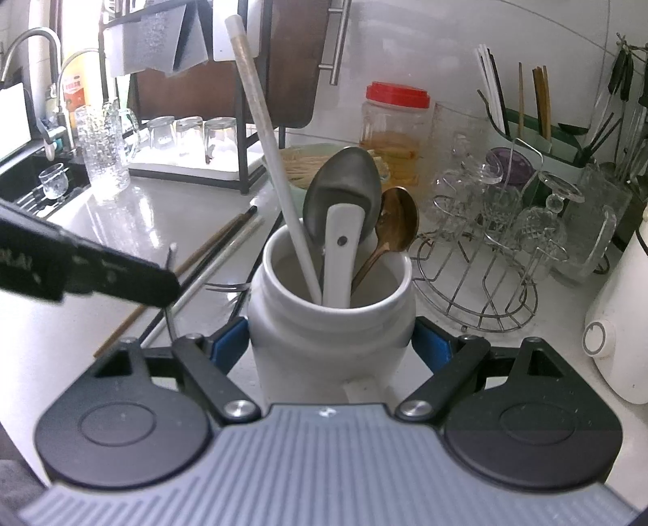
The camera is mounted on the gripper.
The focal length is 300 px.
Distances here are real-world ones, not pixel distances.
Prompt: Checking: how far is point [471, 98] from point [180, 353]?
Response: 48.8 centimeters.

Prompt: What's the range from the camera to point [184, 151]?
Response: 46.0 centimeters.

Prompt: How far away from the viewer does point [542, 123] sit?
Response: 30.9 centimeters.

Prompt: What distance separates point [205, 310] from the camera?
Response: 25.1 centimeters.

Prompt: Camera distance of point [180, 353]?
Response: 7.5 centimeters.

